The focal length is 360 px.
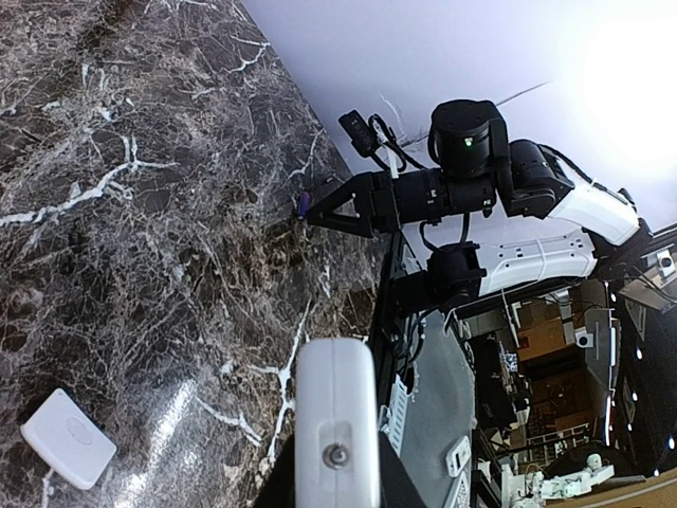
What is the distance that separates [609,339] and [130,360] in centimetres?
81.6

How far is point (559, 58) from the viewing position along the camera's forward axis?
48.1 cm

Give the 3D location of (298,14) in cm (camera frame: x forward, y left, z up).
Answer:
(54.7, 5.5, 42.8)

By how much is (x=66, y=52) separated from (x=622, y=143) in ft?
2.754

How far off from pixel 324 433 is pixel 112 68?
319 mm

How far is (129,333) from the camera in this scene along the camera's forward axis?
0.659 feet

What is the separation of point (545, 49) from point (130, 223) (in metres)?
0.660

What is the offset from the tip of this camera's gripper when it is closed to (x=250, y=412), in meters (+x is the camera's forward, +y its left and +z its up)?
(0.170, 0.065, -0.069)

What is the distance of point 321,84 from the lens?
61.5 cm

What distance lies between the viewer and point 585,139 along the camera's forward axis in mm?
543

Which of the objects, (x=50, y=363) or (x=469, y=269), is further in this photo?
(x=469, y=269)

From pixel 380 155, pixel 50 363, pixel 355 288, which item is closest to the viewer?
pixel 50 363

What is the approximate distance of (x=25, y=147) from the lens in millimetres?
165

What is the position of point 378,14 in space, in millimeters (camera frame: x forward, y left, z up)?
(522, -83, 411)

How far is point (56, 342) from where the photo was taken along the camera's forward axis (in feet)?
0.514

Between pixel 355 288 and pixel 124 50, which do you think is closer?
pixel 124 50

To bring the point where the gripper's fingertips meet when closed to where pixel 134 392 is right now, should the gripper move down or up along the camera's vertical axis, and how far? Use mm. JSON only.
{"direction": "down", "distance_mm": 29}

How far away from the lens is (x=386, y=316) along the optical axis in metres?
0.524

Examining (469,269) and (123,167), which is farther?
(469,269)

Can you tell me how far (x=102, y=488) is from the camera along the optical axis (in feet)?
0.474

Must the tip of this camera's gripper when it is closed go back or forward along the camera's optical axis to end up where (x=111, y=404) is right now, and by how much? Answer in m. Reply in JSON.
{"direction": "forward", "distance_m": 0.080}

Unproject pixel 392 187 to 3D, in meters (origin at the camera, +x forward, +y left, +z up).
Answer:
(0.367, -0.065, 0.070)

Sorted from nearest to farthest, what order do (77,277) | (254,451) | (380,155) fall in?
(77,277) → (254,451) → (380,155)

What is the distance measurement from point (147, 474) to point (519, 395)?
4.187 meters

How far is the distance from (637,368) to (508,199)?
5.675m

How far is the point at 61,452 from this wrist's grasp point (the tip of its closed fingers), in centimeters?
15.2

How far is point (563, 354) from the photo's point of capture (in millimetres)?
3915
